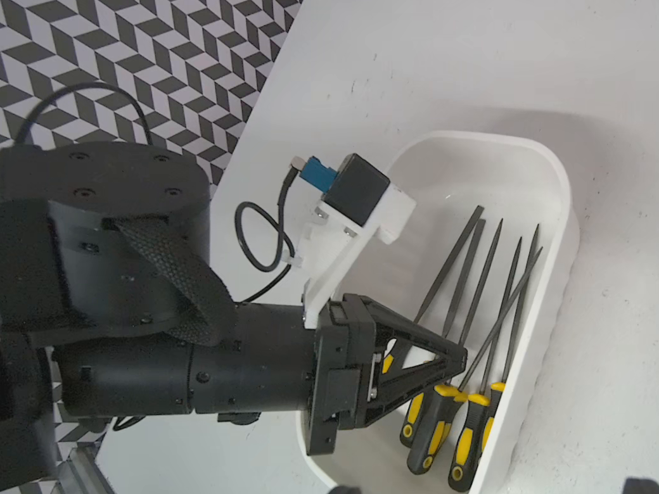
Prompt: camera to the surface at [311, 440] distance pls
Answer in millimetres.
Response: Looks like 226 millimetres.

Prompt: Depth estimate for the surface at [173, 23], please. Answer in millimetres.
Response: 657 millimetres.

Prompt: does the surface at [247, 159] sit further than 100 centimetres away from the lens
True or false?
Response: False

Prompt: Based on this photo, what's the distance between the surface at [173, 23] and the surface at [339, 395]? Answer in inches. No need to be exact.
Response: Best guess: 23 inches.

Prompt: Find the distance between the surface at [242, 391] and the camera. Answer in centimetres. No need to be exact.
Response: Estimated at 23 centimetres.

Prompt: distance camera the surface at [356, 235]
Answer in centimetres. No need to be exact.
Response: Close to 25 centimetres.

